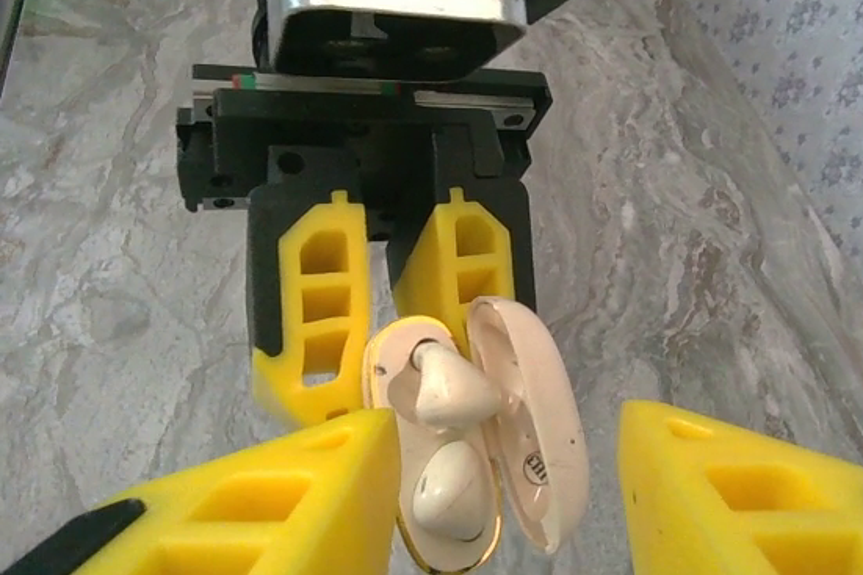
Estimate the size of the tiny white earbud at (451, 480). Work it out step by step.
True size ~ 1.8 cm
Endpoints: (451, 442), (451, 538)
Size in the image = 538 - 442 = 96 px
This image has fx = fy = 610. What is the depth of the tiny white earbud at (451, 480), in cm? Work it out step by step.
Depth = focal length * true size / size in the image = 610 * 1.8 / 96 = 11.4 cm
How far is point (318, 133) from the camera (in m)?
0.154
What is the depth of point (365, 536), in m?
0.075
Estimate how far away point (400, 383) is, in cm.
13.1
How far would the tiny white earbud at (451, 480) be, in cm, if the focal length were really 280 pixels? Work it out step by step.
Depth = focal length * true size / size in the image = 280 * 1.8 / 96 = 5.2 cm
